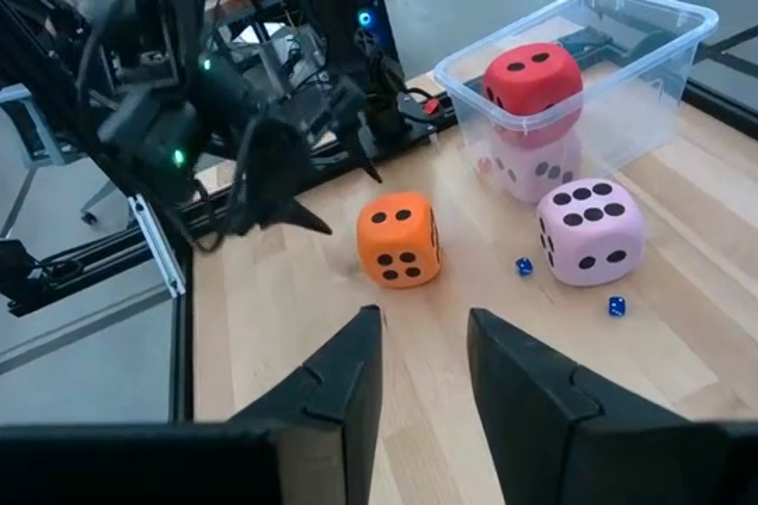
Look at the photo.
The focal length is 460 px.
Query: With the camera turned upside down around its lens axis, which side of the dice at pixel [399, 251] would the red die at pixel [534, 76] be on, left or right?
(A) left
(B) right
Result: (A)
Query: Using pixel coordinates with the origin at the top-left corner, does the pink die at pixel [590, 216] have a larger x value than the dice at pixel [399, 251]?
(A) yes
(B) no
Result: (A)
Query: If a marble started at the small blue die at pixel [618, 302] and rolled straight toward the left edge of the photo, would it cross the photo's centre line?
(A) no
(B) yes
Result: (B)
Query: If I poke the red die at pixel [534, 76] on its right side, will it slide toward the centre of the photo?
(A) no
(B) yes
Result: (B)
Query: To get the pink die at pixel [590, 216] farther from the gripper, should someone slide it left or right in the camera image?
(A) left
(B) right
Result: (B)
